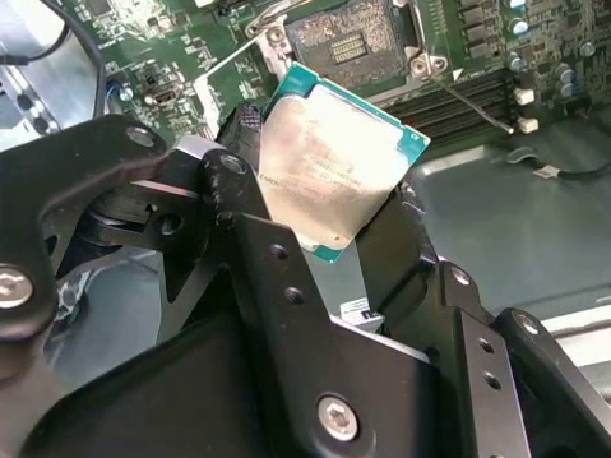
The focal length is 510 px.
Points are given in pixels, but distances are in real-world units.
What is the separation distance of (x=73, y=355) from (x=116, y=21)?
203 mm

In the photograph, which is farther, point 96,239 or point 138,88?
point 138,88

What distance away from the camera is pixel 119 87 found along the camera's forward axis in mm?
296

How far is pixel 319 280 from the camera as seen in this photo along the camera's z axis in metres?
0.289

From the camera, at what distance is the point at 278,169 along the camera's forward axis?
0.142m

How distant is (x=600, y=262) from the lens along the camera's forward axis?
0.776ft

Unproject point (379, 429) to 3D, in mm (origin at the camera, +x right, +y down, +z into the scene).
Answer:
(10, 28, 74)

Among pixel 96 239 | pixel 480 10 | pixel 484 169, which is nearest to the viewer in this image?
pixel 96 239

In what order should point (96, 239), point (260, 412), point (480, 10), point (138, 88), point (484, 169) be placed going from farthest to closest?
point (484, 169) → point (138, 88) → point (480, 10) → point (96, 239) → point (260, 412)

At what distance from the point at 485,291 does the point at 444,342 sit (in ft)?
0.530

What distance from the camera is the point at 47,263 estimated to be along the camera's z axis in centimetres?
6.5

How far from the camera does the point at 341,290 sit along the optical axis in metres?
0.277

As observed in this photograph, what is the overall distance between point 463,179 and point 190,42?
184mm

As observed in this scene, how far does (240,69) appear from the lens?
29.1 centimetres

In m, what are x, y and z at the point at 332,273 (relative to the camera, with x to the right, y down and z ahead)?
(0.015, 0.025, 0.289)

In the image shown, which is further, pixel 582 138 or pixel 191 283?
pixel 582 138

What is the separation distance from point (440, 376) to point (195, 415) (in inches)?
1.83

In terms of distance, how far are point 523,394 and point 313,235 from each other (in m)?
0.073

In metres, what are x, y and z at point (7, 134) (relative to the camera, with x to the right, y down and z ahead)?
(-0.138, -0.044, 0.225)

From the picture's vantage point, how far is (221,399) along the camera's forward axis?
6.6 cm

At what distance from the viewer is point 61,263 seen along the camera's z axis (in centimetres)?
9.2

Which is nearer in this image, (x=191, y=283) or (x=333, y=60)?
(x=191, y=283)

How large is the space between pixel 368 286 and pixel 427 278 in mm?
24
